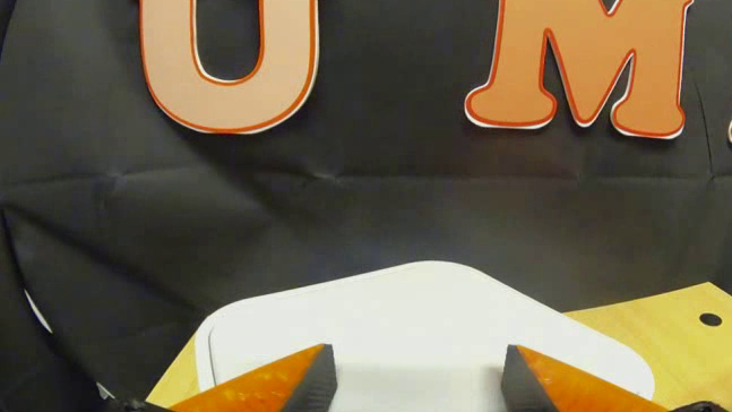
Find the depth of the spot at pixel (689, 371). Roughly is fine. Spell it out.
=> Thirty-seven centimetres.
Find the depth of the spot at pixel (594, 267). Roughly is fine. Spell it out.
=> Fifty-six centimetres.
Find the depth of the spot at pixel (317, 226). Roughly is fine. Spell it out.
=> Fifty-four centimetres.
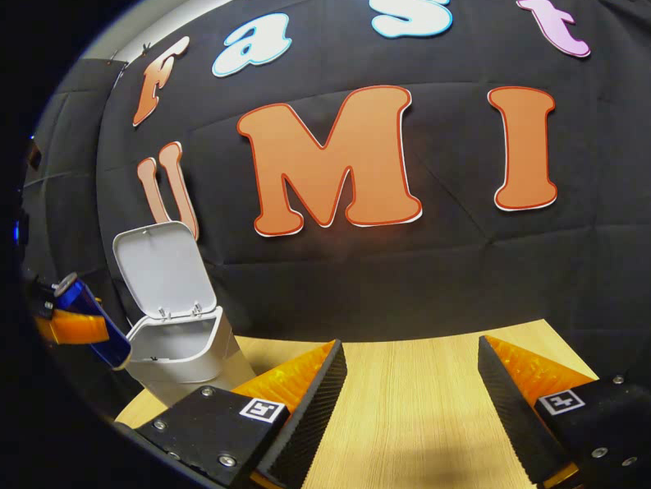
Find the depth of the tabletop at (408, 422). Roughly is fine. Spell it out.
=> Forty centimetres.
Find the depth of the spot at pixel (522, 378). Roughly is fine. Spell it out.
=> Seven centimetres.
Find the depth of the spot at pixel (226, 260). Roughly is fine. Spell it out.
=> Sixty-eight centimetres.
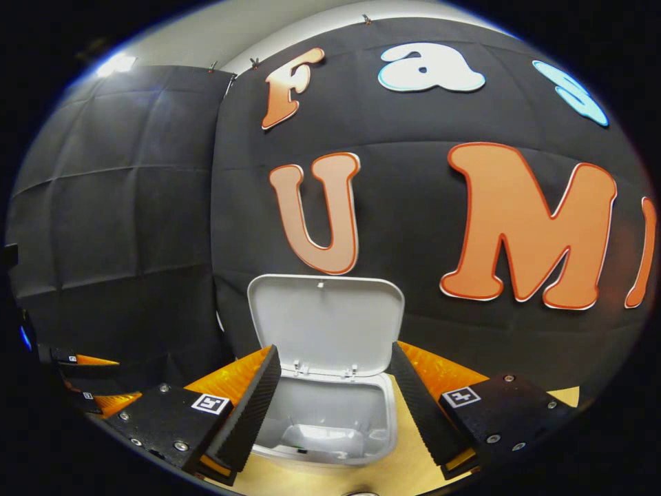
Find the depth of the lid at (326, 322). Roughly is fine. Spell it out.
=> Twenty-eight centimetres.
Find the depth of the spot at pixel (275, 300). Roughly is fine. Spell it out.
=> Twenty-eight centimetres.
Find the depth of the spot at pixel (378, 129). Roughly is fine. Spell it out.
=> Thirty-eight centimetres.
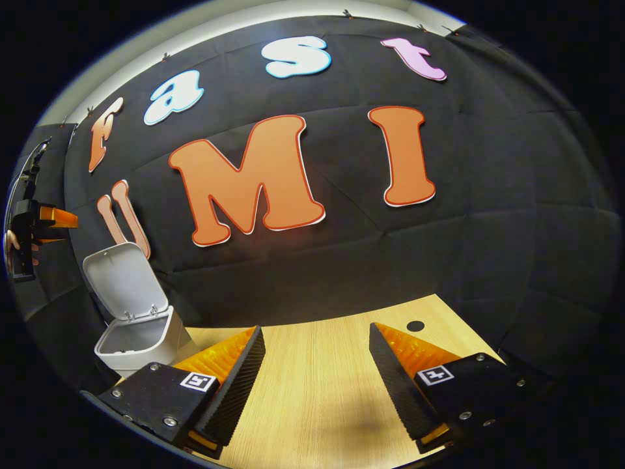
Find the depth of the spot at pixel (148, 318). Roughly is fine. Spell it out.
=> Thirty-seven centimetres.
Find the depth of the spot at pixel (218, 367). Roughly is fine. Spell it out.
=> Eight centimetres.
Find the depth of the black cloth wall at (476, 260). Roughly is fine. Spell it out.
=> Fifty-eight centimetres.
